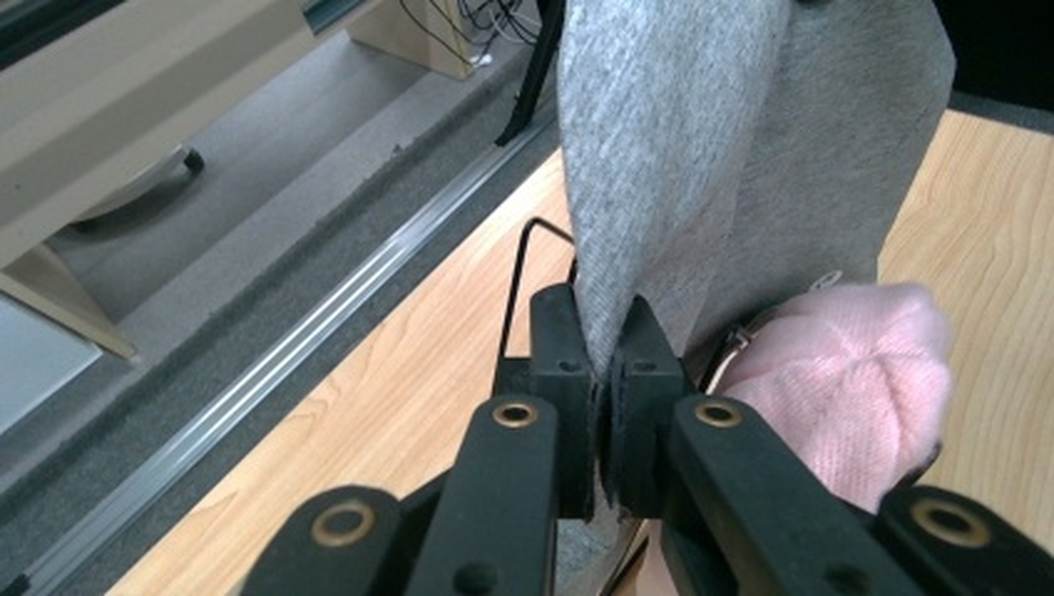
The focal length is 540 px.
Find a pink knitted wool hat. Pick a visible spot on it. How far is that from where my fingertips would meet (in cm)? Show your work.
Where the fingertips would meet: pixel (573, 333), depth ≈ 11.4 cm
Pink knitted wool hat: pixel (838, 371), depth ≈ 15.1 cm
Ahead = object depth − fingertip depth = 15.1 − 11.4 = 3.7 cm
Right of the fingertips ≈ 7.8 cm
Down from the fingertips ≈ 1.3 cm
Straight-line distance = √(ahead² + right² + down²) = √(3.7² + 7.8² + 1.3²) = 8.7 cm
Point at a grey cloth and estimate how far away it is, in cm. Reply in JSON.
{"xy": [751, 108], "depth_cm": 9.5}
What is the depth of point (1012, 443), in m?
0.30
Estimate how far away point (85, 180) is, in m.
1.03
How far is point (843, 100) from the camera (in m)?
0.15
